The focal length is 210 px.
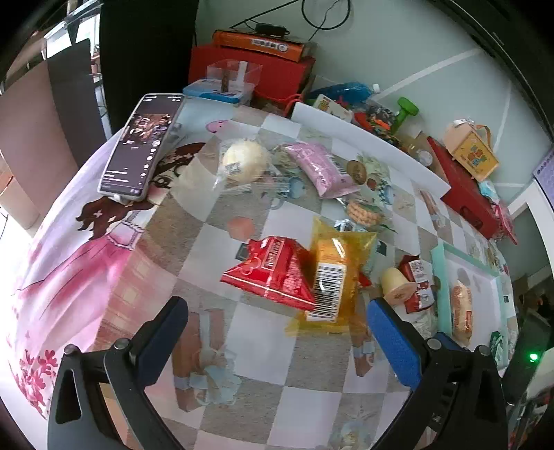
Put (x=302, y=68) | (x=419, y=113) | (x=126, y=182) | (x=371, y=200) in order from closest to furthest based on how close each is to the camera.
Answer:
(x=126, y=182) → (x=371, y=200) → (x=302, y=68) → (x=419, y=113)

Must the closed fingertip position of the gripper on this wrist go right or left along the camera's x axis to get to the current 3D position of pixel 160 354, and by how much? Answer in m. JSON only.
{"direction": "left", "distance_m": 0.048}

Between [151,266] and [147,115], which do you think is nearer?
[151,266]

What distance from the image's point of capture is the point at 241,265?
171 millimetres

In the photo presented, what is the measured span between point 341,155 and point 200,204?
24.5 centimetres

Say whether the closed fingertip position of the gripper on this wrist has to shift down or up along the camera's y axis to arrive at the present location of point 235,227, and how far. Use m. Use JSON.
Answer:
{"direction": "up", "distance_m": 0.047}

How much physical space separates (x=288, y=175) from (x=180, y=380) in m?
0.276

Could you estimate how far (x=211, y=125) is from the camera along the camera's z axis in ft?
1.012

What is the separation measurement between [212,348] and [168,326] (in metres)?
0.102

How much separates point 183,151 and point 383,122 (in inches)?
21.85

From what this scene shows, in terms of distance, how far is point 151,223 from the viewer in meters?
0.166

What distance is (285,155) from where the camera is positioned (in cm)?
30.5

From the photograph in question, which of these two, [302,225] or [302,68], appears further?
[302,68]

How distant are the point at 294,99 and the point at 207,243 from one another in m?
0.334

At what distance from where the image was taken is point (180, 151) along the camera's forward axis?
0.261 metres

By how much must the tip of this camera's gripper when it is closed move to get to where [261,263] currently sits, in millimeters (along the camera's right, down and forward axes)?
(-11, -15, 35)

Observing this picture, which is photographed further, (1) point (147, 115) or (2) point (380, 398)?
(1) point (147, 115)

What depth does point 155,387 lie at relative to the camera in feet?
0.418

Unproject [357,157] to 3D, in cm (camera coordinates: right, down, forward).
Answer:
(14.4, -14.3, 34.0)

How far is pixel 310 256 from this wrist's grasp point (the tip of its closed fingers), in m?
0.066

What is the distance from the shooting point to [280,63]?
0.372m

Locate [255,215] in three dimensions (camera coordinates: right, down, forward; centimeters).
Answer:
(-2.4, -2.6, 24.1)

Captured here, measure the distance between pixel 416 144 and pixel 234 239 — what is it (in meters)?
0.568

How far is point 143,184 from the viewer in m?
0.206

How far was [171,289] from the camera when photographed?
0.174 metres

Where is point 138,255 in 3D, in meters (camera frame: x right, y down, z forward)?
(-0.115, 0.015, 0.151)

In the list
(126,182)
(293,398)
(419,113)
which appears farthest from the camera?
(419,113)
